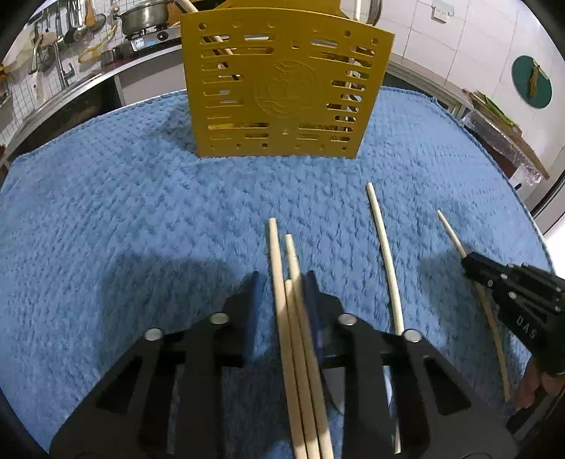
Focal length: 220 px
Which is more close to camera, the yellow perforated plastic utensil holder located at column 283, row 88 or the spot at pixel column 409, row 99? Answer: the yellow perforated plastic utensil holder located at column 283, row 88
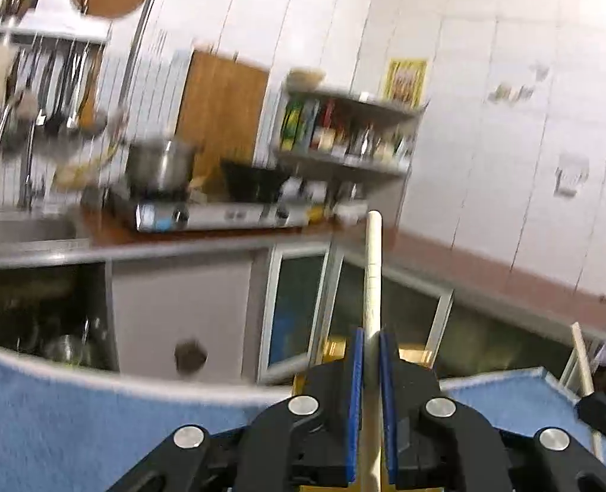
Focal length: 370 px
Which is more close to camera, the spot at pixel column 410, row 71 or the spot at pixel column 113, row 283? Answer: the spot at pixel column 113, row 283
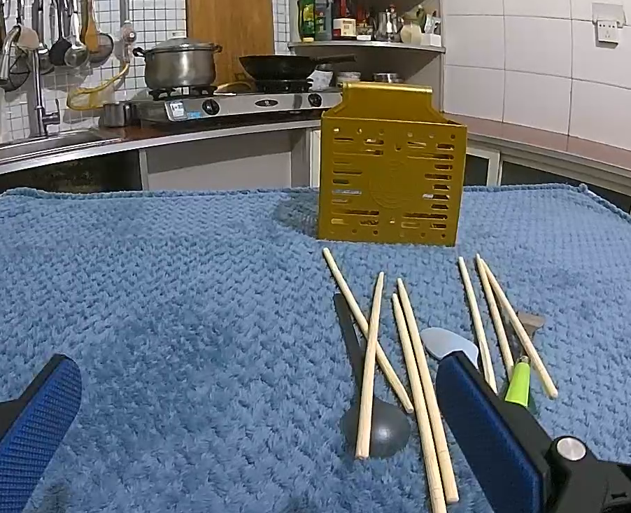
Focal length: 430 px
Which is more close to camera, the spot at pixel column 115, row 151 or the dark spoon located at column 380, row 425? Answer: the dark spoon located at column 380, row 425
